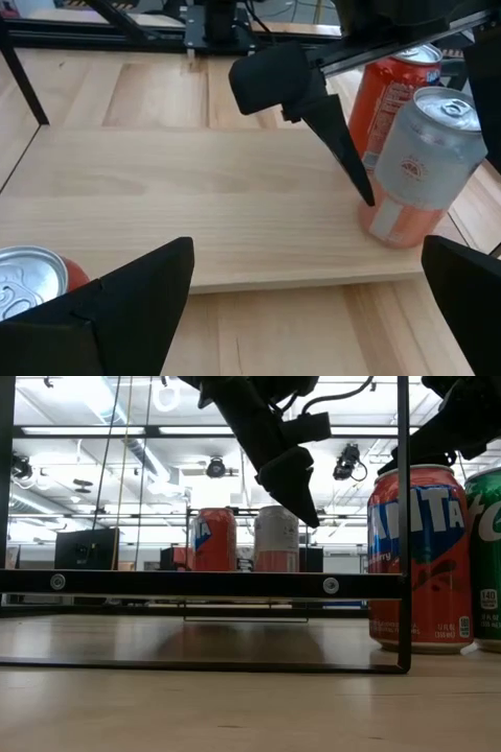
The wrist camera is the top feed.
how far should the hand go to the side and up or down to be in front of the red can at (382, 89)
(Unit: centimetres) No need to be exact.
You'd go 8 cm right and 3 cm up.

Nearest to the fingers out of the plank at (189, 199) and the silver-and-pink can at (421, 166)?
The nearer one: the silver-and-pink can.

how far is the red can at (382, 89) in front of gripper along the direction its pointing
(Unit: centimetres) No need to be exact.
Close to 21 cm.

